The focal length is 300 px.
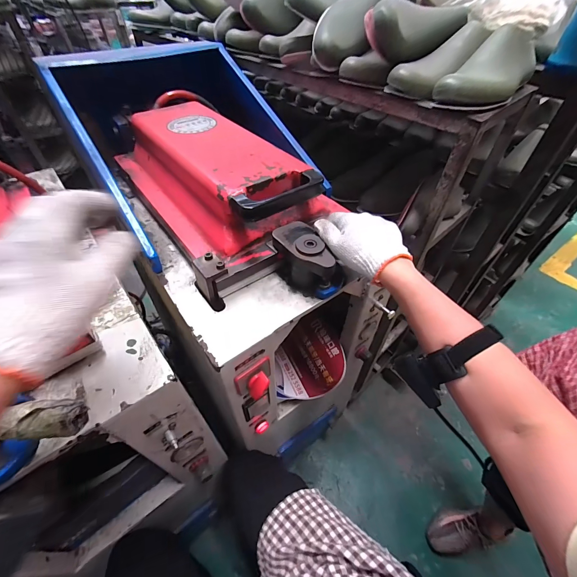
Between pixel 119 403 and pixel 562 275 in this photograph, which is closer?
pixel 119 403

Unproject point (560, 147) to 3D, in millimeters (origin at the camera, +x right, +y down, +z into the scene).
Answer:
(538, -279, 588)

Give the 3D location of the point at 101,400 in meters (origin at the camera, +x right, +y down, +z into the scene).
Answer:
(-0.225, 0.135, 0.358)

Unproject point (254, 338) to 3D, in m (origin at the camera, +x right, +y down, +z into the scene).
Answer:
(-0.047, 0.070, 0.415)

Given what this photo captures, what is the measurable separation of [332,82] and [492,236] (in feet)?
1.852

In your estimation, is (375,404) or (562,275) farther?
(562,275)

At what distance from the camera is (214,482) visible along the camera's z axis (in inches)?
29.41

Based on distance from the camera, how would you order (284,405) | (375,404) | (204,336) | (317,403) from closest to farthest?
(204,336) < (284,405) < (317,403) < (375,404)

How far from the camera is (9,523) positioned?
18.8cm

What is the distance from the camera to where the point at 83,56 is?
60.8 centimetres

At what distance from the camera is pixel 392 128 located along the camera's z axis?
34.08 inches

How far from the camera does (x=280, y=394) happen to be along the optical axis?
69.4cm

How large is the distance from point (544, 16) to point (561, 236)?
2.139 metres

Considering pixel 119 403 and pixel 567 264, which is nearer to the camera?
pixel 119 403

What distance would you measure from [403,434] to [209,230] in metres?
1.080

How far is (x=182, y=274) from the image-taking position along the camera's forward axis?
497mm

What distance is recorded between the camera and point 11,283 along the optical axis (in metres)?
0.199

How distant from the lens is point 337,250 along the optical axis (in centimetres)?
42.2

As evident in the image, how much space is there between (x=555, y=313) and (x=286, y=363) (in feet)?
5.472

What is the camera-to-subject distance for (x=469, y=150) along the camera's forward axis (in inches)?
18.67

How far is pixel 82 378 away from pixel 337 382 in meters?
0.488

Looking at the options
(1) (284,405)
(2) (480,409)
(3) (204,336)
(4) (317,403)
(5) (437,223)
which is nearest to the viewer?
(2) (480,409)

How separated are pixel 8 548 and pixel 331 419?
93.3cm
